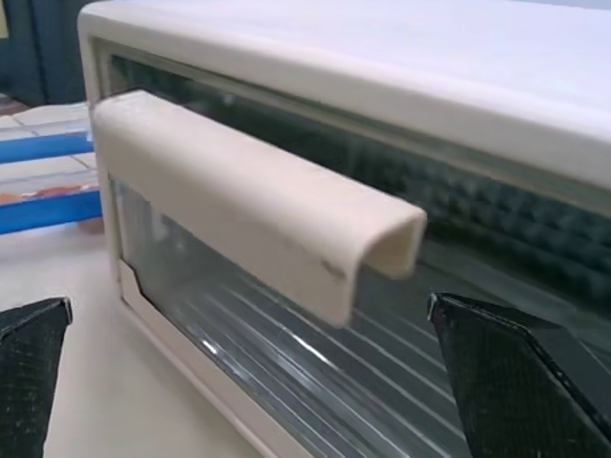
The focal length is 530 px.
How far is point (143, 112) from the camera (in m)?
0.18
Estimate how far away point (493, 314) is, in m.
0.08
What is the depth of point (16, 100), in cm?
104.7
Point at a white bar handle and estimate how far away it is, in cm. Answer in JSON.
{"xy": [256, 200], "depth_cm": 13.1}
